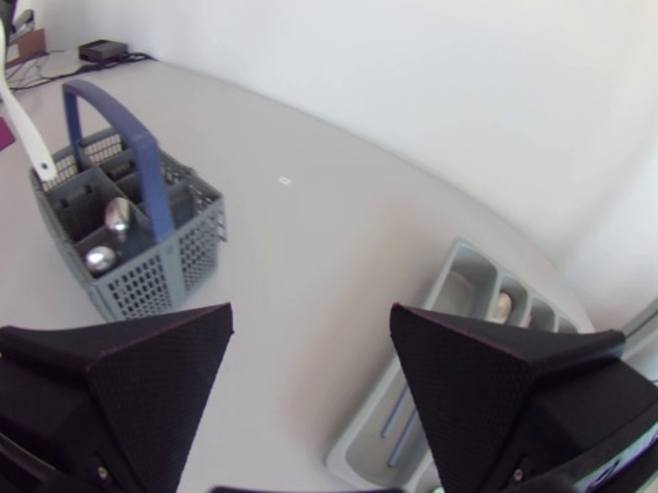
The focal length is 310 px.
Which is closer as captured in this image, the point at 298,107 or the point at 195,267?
the point at 195,267

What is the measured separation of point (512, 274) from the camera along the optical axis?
41.5cm

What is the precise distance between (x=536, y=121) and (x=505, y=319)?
40.6 cm

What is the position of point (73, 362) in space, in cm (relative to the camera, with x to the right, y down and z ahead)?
(-4.3, 2.1, 3.7)

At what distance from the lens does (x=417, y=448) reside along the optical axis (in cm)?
25.9

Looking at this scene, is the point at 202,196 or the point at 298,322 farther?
the point at 298,322

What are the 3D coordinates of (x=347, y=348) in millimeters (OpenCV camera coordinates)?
(22, 117, 344)

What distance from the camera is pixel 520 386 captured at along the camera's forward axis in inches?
1.81

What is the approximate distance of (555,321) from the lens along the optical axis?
14.82 inches

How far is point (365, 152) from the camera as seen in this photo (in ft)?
2.14

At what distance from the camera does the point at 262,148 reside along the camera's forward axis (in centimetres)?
56.8

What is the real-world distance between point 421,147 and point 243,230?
1.481 ft

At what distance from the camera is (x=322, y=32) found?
0.58m

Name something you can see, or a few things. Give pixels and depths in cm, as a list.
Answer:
- bare table [302,206]: 48.4 cm

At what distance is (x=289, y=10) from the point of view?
1.871 feet

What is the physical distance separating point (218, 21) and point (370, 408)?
92.5 cm

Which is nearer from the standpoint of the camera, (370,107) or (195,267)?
(195,267)

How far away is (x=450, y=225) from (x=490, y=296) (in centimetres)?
20.4
